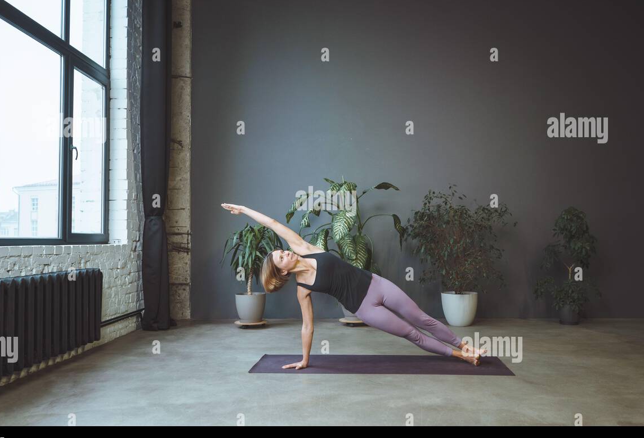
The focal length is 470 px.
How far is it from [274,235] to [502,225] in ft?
9.03

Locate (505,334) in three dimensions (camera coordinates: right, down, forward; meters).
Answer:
(1.81, 1.15, 4.62)

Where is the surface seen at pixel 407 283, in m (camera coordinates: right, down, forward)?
(1.04, 0.79, 5.71)

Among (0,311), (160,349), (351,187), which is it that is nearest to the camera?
(0,311)

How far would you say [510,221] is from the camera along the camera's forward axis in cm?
571

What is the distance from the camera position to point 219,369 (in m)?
3.41

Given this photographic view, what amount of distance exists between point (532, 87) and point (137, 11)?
15.7ft

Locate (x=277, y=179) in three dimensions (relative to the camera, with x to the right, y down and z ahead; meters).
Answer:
(-0.55, -0.49, 5.88)

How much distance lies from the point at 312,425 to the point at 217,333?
2.78 m

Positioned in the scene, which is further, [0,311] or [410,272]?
[410,272]

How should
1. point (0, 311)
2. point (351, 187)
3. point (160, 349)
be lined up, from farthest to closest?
1. point (351, 187)
2. point (160, 349)
3. point (0, 311)

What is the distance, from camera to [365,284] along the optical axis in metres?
3.37

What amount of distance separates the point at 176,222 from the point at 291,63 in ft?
8.00

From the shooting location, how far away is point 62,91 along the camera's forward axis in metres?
4.25

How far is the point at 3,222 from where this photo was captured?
3447 millimetres

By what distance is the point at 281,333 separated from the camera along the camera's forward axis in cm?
483

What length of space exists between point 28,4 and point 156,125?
168 cm

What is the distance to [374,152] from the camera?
5867 millimetres

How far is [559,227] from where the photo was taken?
5289 mm

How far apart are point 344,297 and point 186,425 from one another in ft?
4.69

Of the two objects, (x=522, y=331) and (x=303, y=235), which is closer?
(x=522, y=331)

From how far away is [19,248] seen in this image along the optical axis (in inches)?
131

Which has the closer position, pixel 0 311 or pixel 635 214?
pixel 0 311
